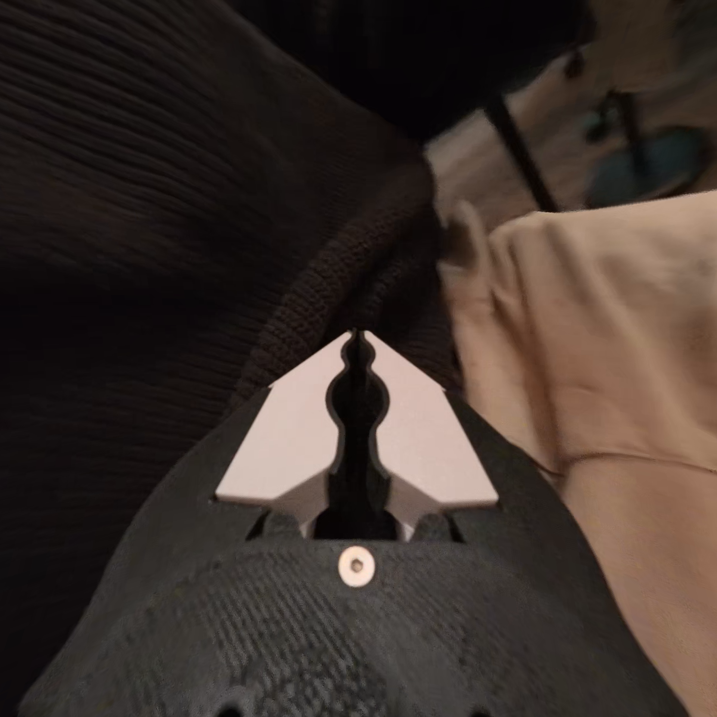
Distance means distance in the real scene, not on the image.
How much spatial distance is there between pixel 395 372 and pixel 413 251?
114 millimetres

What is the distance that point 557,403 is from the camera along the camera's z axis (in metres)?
0.160

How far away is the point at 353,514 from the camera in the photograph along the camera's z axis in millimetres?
138

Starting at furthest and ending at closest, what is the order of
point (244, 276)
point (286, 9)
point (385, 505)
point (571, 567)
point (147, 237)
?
point (286, 9) → point (244, 276) → point (147, 237) → point (385, 505) → point (571, 567)

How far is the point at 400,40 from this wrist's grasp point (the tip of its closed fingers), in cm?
15.1

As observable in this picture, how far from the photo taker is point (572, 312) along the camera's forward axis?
0.569ft

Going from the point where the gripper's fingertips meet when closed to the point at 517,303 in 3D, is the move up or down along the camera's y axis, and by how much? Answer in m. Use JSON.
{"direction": "up", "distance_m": 0.023}

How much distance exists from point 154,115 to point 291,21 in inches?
4.71

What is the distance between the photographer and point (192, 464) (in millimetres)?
71

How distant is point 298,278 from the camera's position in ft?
0.508

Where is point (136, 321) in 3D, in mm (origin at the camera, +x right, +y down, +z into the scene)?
(-91, -15, 123)

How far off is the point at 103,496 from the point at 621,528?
206 mm

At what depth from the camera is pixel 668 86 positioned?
83.3 cm

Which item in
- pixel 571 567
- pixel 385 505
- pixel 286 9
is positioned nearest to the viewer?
pixel 571 567

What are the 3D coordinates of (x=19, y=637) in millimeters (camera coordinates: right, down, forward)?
(-115, 94, 102)

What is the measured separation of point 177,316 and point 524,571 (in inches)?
5.69

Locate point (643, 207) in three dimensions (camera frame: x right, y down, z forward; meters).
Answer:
(0.184, -0.098, 0.194)

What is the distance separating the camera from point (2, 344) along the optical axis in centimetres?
10.2

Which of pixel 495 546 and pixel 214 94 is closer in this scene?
pixel 495 546

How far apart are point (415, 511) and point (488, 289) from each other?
0.601ft

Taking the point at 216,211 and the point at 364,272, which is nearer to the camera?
the point at 216,211

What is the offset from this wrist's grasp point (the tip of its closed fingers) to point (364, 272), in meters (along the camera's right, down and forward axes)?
(0.003, -0.033, 0.012)

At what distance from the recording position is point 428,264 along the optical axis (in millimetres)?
197

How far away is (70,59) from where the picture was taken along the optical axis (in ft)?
0.350

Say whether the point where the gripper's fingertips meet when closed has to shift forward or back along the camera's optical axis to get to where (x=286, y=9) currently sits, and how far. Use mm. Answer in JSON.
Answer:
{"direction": "forward", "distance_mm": 20}

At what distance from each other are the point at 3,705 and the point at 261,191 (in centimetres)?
21.6

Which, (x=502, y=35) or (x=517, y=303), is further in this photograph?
(x=517, y=303)
